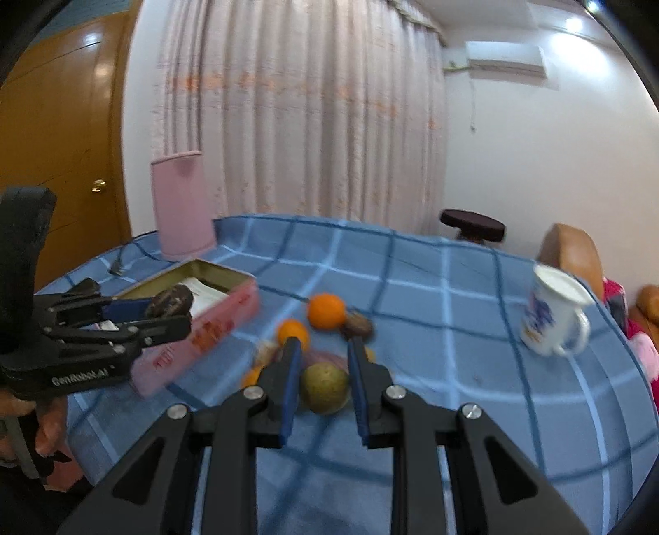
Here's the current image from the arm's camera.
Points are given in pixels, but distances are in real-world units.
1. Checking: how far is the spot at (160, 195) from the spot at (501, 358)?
64.4 cm
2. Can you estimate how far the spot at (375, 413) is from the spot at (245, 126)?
127.0 cm
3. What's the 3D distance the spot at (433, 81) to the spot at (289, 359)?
268.5 cm
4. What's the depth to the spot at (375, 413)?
7.0 cm
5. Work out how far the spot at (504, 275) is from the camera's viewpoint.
36.2 cm
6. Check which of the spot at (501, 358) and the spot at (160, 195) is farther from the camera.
the spot at (160, 195)
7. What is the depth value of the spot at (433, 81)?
163.9 cm
